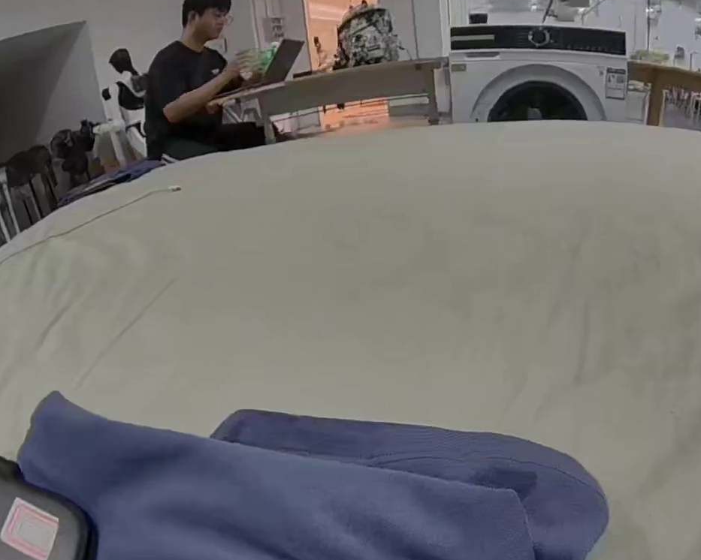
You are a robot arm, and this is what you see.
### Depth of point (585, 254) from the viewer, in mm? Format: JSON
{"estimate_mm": 266}

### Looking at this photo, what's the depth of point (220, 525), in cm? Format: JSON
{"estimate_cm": 12.3}

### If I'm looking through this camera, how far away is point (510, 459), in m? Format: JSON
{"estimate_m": 0.121}

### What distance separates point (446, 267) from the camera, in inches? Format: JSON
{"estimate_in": 11.0}

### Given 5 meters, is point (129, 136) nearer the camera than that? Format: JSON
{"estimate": true}

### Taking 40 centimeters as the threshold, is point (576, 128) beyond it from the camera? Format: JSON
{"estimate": true}

